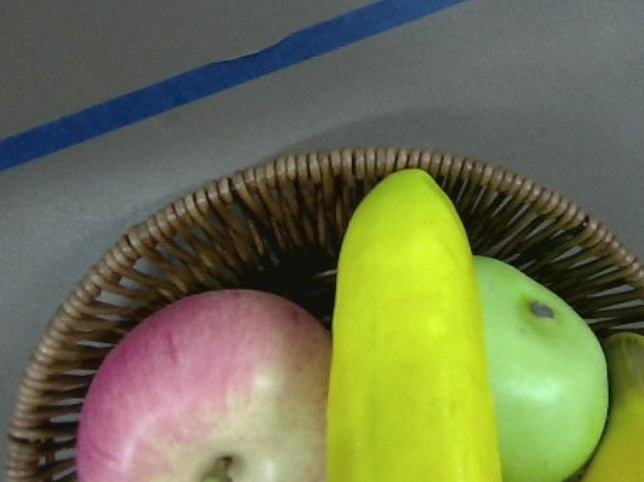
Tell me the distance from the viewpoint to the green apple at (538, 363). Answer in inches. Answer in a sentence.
Measured from the camera, the green apple at (538, 363) is 7.1 inches away.
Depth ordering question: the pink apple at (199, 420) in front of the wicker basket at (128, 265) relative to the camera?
Yes
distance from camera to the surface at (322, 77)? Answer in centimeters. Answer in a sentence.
Relative to the camera, the surface at (322, 77) sits at a depth of 22.8 centimeters.
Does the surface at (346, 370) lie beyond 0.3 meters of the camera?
No
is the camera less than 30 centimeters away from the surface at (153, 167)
Yes
